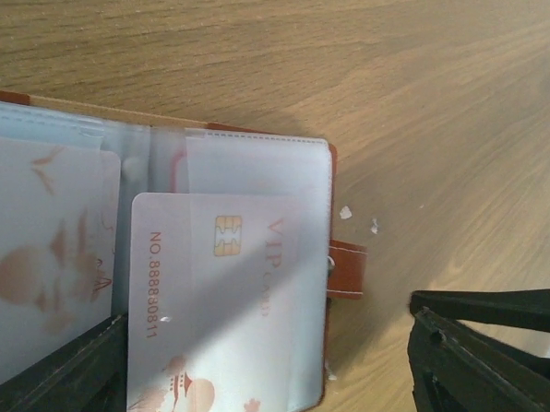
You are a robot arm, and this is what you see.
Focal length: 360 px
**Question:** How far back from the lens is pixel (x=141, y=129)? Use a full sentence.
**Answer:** From where the picture was taken, pixel (x=141, y=129) is about 93 millimetres away.

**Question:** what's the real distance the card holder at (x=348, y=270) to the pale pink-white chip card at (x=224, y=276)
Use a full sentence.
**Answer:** Taking depth into account, the card holder at (x=348, y=270) and the pale pink-white chip card at (x=224, y=276) are 58 millimetres apart.

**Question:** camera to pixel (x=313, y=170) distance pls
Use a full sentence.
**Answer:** The range from the camera to pixel (x=313, y=170) is 122 millimetres.

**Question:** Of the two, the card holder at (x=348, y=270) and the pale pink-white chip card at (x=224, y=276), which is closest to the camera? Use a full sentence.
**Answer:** Weighing the card holder at (x=348, y=270) against the pale pink-white chip card at (x=224, y=276) for camera distance, the nearer is the pale pink-white chip card.

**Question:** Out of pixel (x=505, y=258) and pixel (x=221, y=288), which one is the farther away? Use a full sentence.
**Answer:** Ranking pixel (x=505, y=258) and pixel (x=221, y=288) by depth, the farther comes out as pixel (x=505, y=258).

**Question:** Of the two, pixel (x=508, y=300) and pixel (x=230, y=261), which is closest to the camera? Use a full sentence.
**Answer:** Weighing pixel (x=508, y=300) against pixel (x=230, y=261) for camera distance, the nearer is pixel (x=230, y=261).

